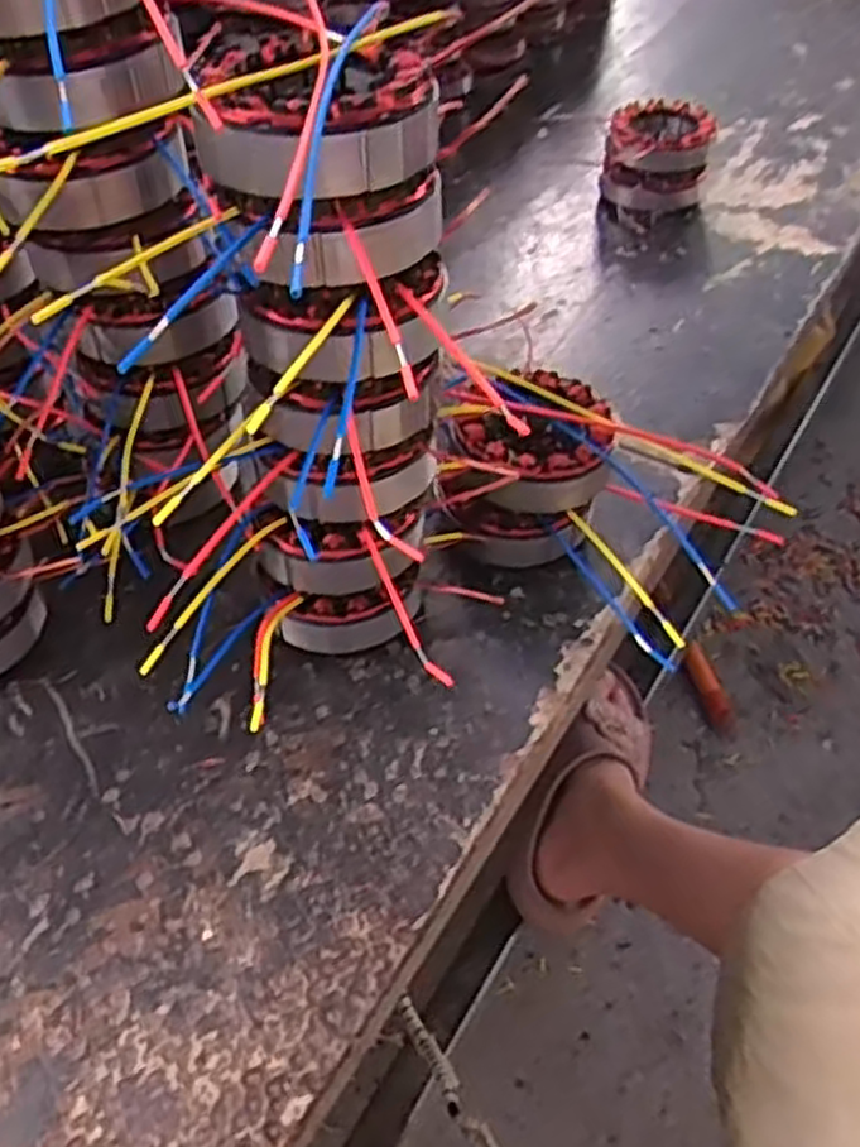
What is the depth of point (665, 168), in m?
0.769
